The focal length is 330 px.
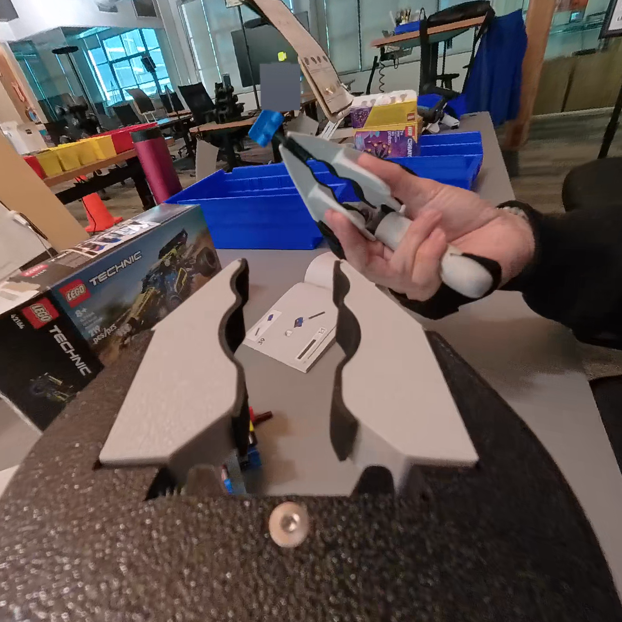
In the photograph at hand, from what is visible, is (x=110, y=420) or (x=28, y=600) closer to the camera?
(x=28, y=600)

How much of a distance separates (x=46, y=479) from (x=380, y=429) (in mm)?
63

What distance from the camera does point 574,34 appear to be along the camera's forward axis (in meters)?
4.972

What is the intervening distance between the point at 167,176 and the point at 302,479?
2.026 feet

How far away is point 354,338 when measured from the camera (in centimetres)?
9.9

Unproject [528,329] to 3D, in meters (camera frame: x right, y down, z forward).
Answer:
(0.219, 0.017, 0.350)

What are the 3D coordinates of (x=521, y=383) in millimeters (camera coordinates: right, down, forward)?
(181, 61, 300)

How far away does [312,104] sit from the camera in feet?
15.342

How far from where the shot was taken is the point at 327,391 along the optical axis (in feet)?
1.048

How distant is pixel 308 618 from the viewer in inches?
1.69

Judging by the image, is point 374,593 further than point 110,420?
No

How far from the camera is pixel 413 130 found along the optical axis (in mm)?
686

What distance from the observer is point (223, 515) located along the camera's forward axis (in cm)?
5.2

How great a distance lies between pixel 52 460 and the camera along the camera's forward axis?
6.0 cm

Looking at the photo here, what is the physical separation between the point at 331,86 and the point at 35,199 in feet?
3.661

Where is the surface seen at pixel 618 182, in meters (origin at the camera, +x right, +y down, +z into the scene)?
(0.979, -0.418, 1.099)

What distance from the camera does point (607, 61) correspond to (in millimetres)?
3765

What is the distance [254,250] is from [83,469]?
1.822 feet

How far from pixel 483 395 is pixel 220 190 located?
0.758 m

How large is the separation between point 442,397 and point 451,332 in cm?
30.8
